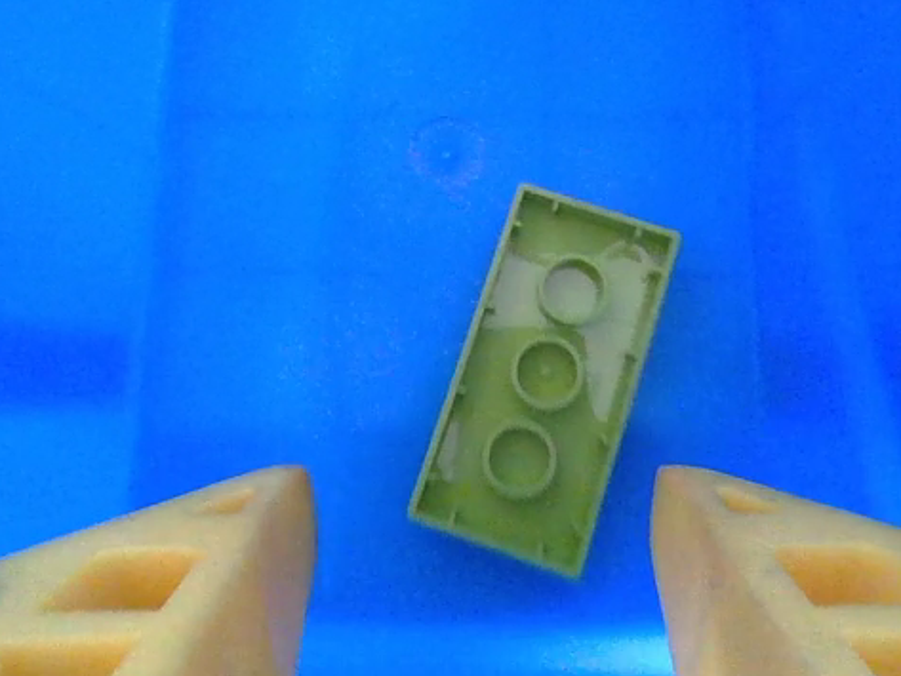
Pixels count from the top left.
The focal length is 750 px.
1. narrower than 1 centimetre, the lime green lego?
no
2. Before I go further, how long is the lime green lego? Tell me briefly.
Looks like 6.3 centimetres.
